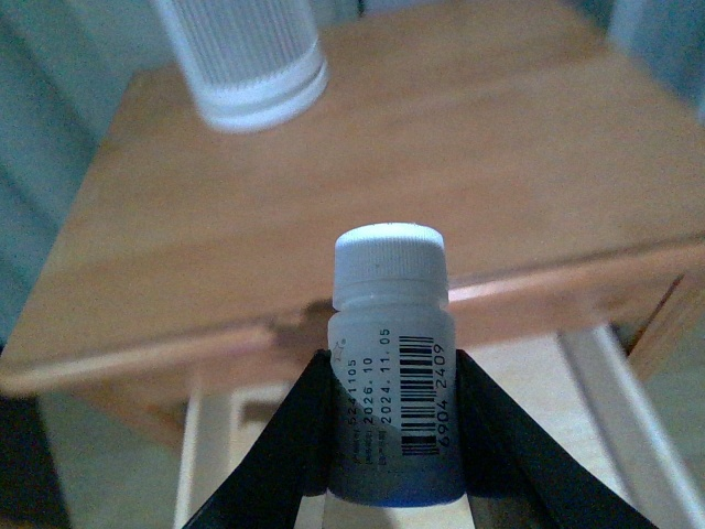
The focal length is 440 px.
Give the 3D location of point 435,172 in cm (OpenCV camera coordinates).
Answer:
(5.7, -6.7, 30.4)

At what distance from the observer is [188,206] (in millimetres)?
332

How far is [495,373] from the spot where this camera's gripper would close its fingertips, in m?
0.34

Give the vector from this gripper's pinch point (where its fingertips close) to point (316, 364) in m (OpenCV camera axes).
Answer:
(-0.015, -0.003, -0.009)

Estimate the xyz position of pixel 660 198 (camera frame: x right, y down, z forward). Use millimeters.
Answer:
(179, -41, 252)

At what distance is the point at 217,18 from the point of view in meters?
0.33

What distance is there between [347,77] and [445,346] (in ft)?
1.25

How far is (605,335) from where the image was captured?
1.125ft

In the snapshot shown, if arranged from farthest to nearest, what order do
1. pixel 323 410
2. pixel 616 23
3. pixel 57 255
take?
1. pixel 616 23
2. pixel 57 255
3. pixel 323 410

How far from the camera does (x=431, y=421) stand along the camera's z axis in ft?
0.27

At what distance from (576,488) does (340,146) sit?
12.41 inches

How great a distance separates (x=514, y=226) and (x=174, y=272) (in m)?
0.22

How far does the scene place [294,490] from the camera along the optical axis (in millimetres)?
60

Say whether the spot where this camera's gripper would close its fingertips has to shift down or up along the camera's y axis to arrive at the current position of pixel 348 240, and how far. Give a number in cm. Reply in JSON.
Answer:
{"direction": "up", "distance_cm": 2.9}

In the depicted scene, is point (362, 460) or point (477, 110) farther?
point (477, 110)

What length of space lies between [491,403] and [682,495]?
0.972 feet

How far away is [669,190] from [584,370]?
0.18 m

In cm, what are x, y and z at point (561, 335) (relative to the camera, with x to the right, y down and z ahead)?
(19.7, 6.2, 41.2)

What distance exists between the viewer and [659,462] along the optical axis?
29.2 cm

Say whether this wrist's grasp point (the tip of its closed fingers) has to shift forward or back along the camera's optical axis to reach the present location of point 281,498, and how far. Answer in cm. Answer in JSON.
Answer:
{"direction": "back", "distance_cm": 4.1}

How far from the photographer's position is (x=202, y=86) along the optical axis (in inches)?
14.58

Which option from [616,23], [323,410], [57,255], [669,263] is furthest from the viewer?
[616,23]

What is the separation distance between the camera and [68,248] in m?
0.33

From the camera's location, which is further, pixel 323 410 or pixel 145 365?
pixel 145 365

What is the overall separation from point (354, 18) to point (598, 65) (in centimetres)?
27.6

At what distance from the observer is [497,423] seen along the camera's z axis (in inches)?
2.93

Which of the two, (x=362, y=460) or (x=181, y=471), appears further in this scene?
(x=181, y=471)
